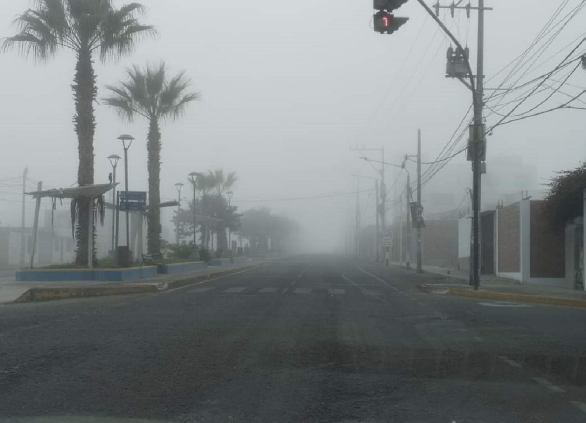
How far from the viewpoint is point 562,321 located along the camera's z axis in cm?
1600

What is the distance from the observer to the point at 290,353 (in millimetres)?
11055

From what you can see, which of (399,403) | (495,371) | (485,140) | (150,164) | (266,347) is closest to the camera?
(399,403)

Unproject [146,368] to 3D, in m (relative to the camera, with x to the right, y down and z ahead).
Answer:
(-1.90, 2.03, 9.69)

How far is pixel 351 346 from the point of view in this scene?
11781 millimetres

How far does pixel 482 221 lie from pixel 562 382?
3799 cm

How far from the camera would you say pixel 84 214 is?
97.0 ft

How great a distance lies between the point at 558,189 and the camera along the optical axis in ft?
94.6

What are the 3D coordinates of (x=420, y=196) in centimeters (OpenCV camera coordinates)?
(818, -99, 4822)

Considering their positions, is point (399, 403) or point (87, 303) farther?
point (87, 303)

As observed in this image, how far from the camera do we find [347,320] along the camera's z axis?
1559 cm

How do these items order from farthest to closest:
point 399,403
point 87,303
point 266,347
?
point 87,303 > point 266,347 > point 399,403

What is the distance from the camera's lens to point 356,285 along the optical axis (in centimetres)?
2939

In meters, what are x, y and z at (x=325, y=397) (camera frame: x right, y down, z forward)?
(0.35, 2.04, 8.21)

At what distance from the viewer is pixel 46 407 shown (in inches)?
298

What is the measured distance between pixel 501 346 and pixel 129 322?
23.0 ft

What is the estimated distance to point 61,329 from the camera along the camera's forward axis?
1348cm

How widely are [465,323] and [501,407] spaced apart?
7742mm

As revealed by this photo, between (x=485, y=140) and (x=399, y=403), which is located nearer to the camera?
(x=399, y=403)

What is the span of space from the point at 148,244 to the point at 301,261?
129 ft

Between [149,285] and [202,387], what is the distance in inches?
675

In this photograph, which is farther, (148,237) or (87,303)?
(148,237)

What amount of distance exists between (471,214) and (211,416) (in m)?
41.6
